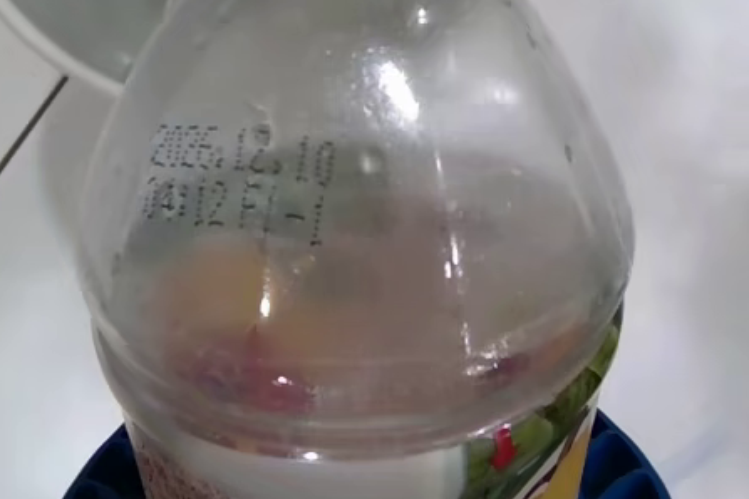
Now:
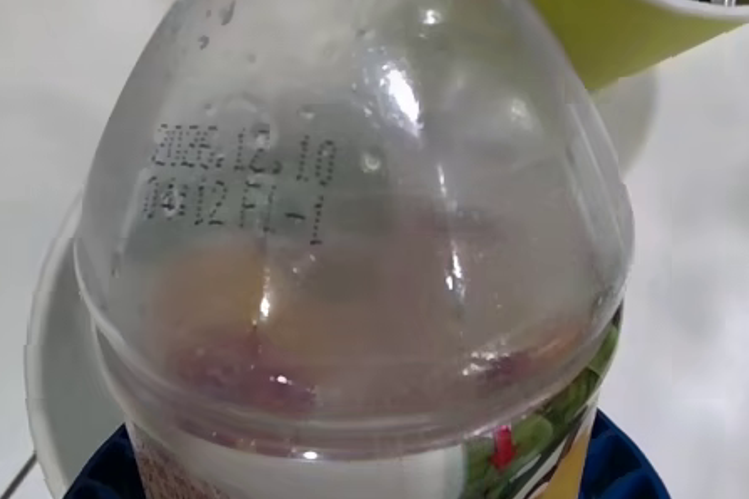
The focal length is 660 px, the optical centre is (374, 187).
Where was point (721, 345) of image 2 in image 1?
[691, 60]
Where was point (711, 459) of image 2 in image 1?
[682, 171]
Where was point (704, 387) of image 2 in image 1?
[675, 101]
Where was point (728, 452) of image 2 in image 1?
[699, 164]
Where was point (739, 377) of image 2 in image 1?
[710, 91]
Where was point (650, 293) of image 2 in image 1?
[619, 9]
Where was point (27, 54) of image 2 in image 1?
out of view
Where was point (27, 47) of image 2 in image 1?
out of view
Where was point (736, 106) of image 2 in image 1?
out of view
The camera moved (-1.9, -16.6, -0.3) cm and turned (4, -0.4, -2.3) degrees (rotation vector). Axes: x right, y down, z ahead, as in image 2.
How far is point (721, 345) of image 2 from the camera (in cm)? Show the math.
In image 1: (691, 60)
Lens distortion: small
Without the rotation = (691, 60) rotated by (-4, 0.4, 2.3) degrees = (697, 120)
Shift in y = 120 - 345 = -225 px
Pixels from centre = 120 - 187 = -67 px
Depth = (focal length * move down - pixels from centre * move ahead) / shift = (660 * (-16.6) - (-67) * (-0.3)) / (-225) = (-10956 - 20.1) / (-225) = -10976.1 / (-225) = 48.8 cm
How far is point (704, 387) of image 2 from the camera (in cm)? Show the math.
In image 1: (675, 101)
Lens distortion: small
Without the rotation = (675, 101) rotated by (-4, 0.4, 2.3) degrees = (681, 159)
Shift in y = 159 - 387 = -228 px
Pixels from centre = 159 - 187 = -28 px
Depth = (focal length * move down - pixels from centre * move ahead) / shift = (660 * (-16.6) - (-28) * (-0.3)) / (-228) = (-10956 - 8.4) / (-228) = -10964.4 / (-228) = 48.1 cm
